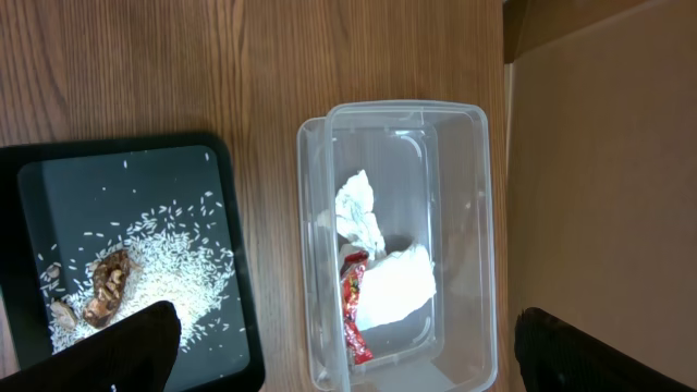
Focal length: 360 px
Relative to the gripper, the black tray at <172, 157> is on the left.
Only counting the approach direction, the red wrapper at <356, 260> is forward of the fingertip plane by 24.0 cm.
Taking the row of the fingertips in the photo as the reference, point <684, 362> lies below it.
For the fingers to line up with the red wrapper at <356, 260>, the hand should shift 0.7 cm right.
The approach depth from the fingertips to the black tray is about 26.3 cm.
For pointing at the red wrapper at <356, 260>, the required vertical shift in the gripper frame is down.
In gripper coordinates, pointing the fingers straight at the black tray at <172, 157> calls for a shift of 17.8 cm left and 4.7 cm down.
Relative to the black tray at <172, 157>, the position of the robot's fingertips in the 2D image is lower.
